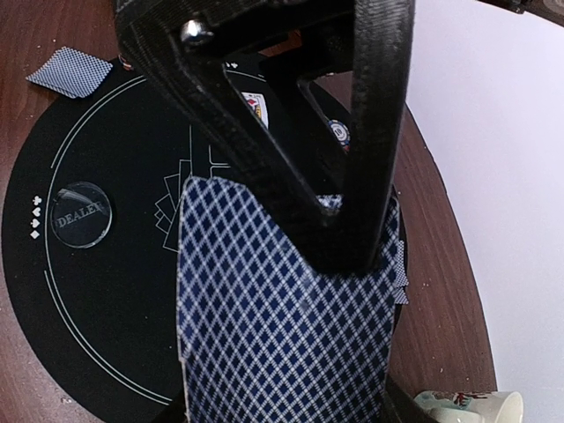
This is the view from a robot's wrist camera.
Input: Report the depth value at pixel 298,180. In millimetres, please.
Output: It's 65 mm away.
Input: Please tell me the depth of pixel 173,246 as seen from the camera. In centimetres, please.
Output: Roughly 26.3 cm from the viewpoint.
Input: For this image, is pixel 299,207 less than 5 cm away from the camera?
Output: nope
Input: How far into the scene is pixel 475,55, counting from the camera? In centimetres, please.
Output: 39.3 cm, roughly.
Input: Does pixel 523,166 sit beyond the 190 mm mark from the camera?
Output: yep
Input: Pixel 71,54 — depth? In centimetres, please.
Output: About 26.1 cm from the camera.
